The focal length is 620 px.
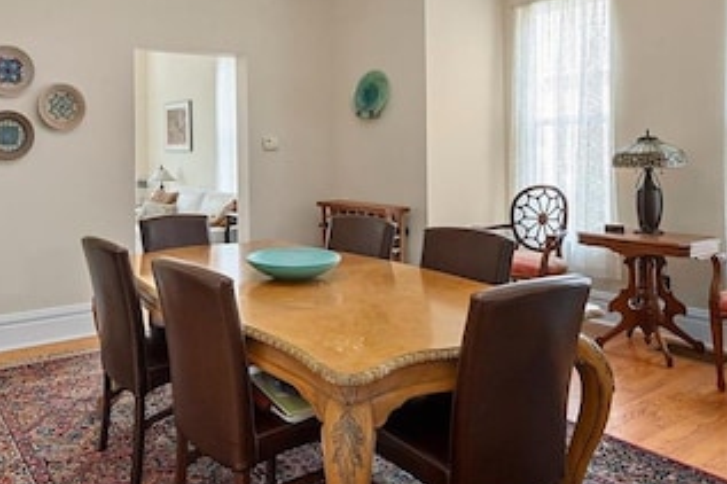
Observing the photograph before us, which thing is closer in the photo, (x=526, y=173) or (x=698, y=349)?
(x=698, y=349)

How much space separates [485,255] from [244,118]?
279cm

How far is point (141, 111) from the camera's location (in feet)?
27.0

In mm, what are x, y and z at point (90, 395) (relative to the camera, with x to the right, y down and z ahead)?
(-1396, 779, 3052)

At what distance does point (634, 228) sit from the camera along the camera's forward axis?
4495mm

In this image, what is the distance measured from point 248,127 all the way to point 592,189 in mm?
2533

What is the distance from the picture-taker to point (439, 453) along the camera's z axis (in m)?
1.76

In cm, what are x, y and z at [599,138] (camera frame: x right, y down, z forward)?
(157, -75, 459)

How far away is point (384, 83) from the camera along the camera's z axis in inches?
190

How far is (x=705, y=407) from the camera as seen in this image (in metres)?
3.43

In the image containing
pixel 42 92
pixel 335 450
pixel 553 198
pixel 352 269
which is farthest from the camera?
pixel 553 198

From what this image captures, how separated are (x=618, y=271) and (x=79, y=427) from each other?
11.9 ft

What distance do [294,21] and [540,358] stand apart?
4.12 meters

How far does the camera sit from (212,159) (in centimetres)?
707

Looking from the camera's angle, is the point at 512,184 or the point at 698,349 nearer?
the point at 698,349

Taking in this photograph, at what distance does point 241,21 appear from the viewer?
4.69m

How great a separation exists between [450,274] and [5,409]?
2.19 meters

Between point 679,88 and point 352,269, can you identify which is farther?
point 679,88

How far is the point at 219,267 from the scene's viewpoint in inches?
104

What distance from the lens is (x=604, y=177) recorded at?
4611mm

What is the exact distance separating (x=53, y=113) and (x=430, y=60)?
2693mm

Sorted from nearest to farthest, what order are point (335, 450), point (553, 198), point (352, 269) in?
point (335, 450)
point (352, 269)
point (553, 198)

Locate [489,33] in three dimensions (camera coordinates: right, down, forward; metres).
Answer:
(0.95, -1.66, 4.94)
